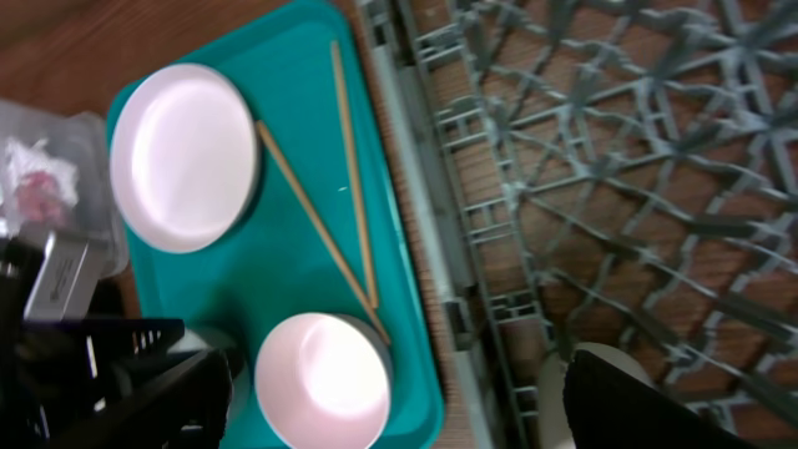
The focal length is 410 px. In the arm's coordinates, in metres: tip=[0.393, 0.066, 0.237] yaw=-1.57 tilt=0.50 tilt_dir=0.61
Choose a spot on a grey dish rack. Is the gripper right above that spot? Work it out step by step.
Grey dish rack: at (619, 106)
Going straight down, the gripper lands at: (486, 260)
Gap right in the image: about 0.090 m
Gap up in the image: about 0.112 m
Image right, in the arm's axes = (cos(yaw), sin(yaw)) = (cos(-1.57), sin(-1.57)) = (0.001, -1.000)
Image up, in the arm's axes = (-sin(yaw), cos(yaw)) = (1.000, 0.001)
Move = gap right * image right + gap up * image up = 0.090 * (0.001, -1.000) + 0.112 * (1.000, 0.001) = (0.112, -0.090) m
New position = tip + move = (0.393, 0.066) + (0.112, -0.090) = (0.505, -0.024) m
Length of the move = sqrt(0.112^2 + (-0.090)^2) = 0.144 m
Lined up (within 0.02 m)? 0.144 >= 0.02, so no
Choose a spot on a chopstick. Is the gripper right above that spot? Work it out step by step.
Chopstick: at (264, 132)
Going straight down, the gripper lands at: (486, 260)
Gap right in the image: about -0.207 m
Gap up in the image: about 0.113 m
Image right, in the arm's axes = (cos(yaw), sin(yaw)) = (cos(-1.57), sin(-1.57)) = (0.001, -1.000)
Image up, in the arm's axes = (-sin(yaw), cos(yaw)) = (1.000, 0.001)
Move = gap right * image right + gap up * image up = -0.207 * (0.001, -1.000) + 0.113 * (1.000, 0.001) = (0.113, 0.207) m
New position = tip + move = (0.393, 0.066) + (0.113, 0.207) = (0.506, 0.273) m
Length of the move = sqrt(0.113^2 + 0.207^2) = 0.236 m
Lined up (within 0.02 m)? 0.236 >= 0.02, so no
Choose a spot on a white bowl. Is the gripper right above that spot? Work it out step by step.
White bowl: at (322, 366)
Going straight down, the gripper lands at: (486, 260)
Gap right in the image: about -0.147 m
Gap up in the image: about -0.103 m
Image right, in the arm's axes = (cos(yaw), sin(yaw)) = (cos(-1.57), sin(-1.57)) = (0.001, -1.000)
Image up, in the arm's axes = (-sin(yaw), cos(yaw)) = (1.000, 0.001)
Move = gap right * image right + gap up * image up = -0.147 * (0.001, -1.000) + (-0.103) * (1.000, 0.001) = (-0.103, 0.147) m
New position = tip + move = (0.393, 0.066) + (-0.103, 0.147) = (0.290, 0.213) m
Length of the move = sqrt((-0.103)^2 + 0.147^2) = 0.179 m
Lined up (within 0.02 m)? 0.179 >= 0.02, so no
